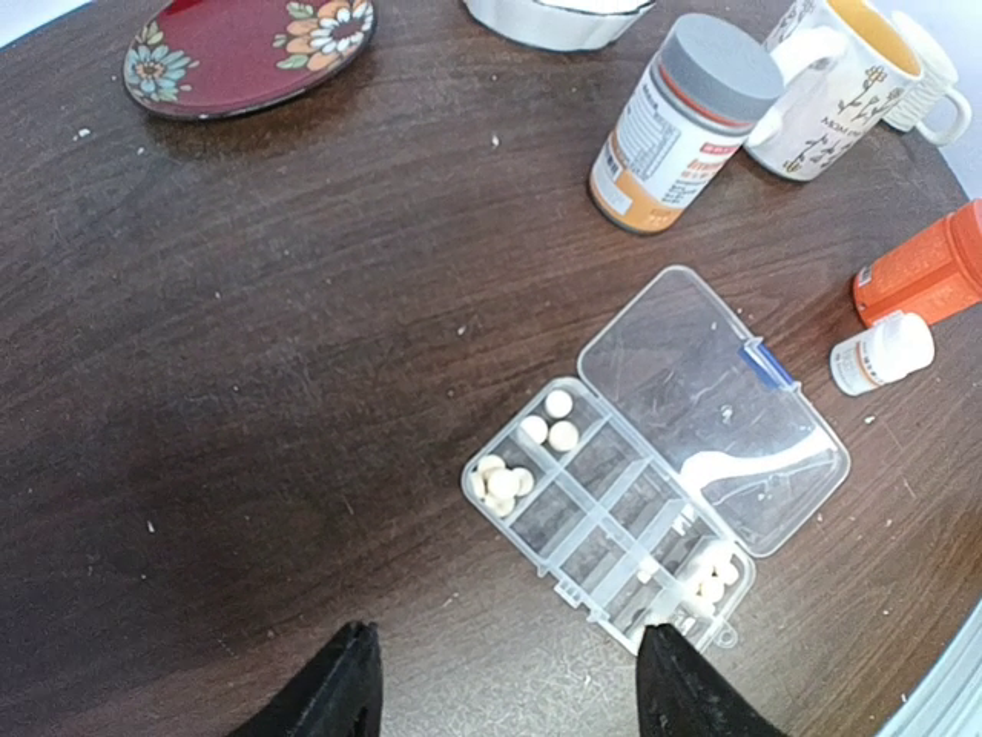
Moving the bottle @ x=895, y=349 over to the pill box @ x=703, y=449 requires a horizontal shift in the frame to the left.
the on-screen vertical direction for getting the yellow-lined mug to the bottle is down
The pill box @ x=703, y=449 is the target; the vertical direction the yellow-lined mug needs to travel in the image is down.
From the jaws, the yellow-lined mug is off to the right as seen in the photo.
